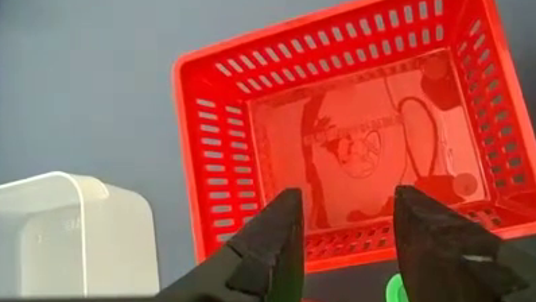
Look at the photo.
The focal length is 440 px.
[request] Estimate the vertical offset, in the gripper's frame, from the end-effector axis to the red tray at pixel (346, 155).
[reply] down: 39 mm
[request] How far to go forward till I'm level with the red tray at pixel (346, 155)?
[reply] around 129 mm
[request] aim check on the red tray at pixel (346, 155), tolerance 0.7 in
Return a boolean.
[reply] false
